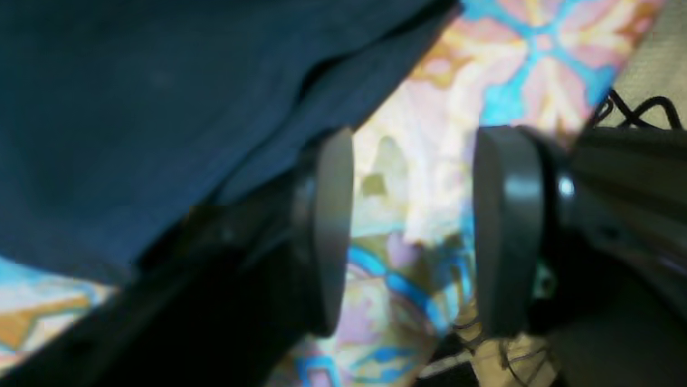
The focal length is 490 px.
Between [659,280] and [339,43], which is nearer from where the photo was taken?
[659,280]

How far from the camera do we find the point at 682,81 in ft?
2.424

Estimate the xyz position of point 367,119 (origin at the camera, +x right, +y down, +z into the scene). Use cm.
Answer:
(0.8, -2.2, 14.5)

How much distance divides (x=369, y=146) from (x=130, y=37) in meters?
0.069

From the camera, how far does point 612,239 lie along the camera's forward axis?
0.074 metres

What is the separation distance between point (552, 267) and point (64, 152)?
132mm

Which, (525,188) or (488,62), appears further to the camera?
(488,62)

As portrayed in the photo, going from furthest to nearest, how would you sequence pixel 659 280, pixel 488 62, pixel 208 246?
pixel 488 62, pixel 208 246, pixel 659 280

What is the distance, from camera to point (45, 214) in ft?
0.505

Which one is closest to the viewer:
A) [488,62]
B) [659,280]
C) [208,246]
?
[659,280]

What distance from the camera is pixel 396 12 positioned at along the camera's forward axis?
0.137 m

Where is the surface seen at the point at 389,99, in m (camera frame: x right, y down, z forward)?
(0.014, -0.028, 0.144)

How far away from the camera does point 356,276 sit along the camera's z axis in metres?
0.153

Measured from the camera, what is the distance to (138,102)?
14.3cm

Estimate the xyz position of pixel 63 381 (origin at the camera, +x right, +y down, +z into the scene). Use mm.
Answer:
(-29, 20, 58)

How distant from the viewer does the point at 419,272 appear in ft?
0.490

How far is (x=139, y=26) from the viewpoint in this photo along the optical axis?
14.0 cm

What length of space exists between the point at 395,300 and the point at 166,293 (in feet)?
0.300

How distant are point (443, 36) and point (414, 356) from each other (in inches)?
3.85

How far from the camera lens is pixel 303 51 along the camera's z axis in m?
0.141

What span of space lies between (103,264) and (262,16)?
82 mm

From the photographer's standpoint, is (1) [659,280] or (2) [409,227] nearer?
(1) [659,280]

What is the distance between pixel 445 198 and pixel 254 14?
0.074 metres
